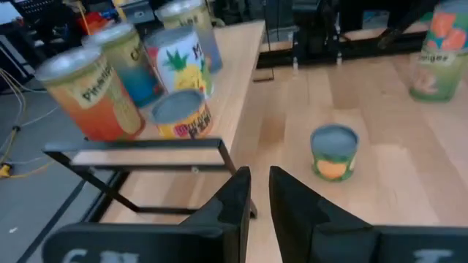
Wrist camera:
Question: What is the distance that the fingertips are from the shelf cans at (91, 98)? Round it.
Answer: 0.21 m.

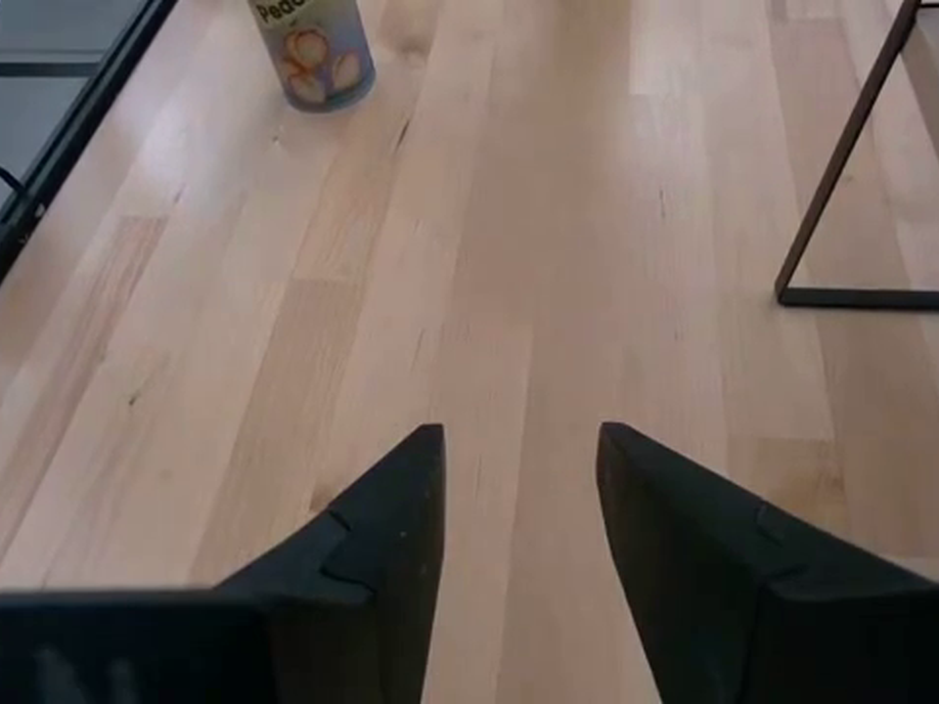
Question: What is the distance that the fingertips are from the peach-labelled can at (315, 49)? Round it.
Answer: 0.38 m.

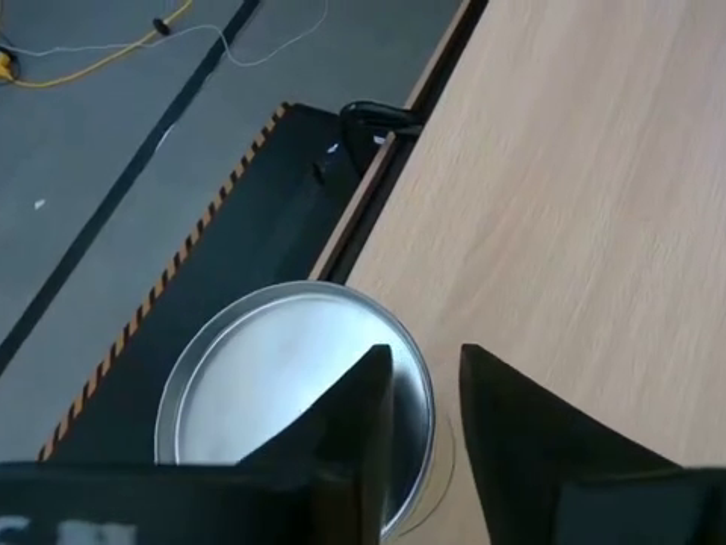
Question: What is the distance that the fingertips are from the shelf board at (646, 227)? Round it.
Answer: 0.15 m.

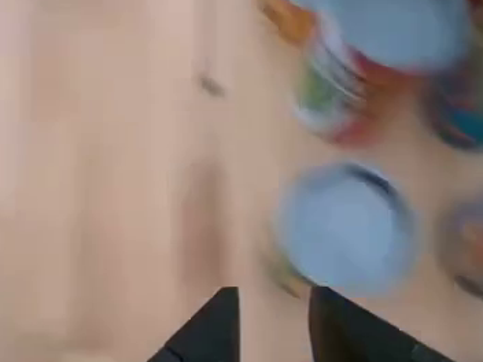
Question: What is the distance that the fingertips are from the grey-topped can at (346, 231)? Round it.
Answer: 0.11 m.

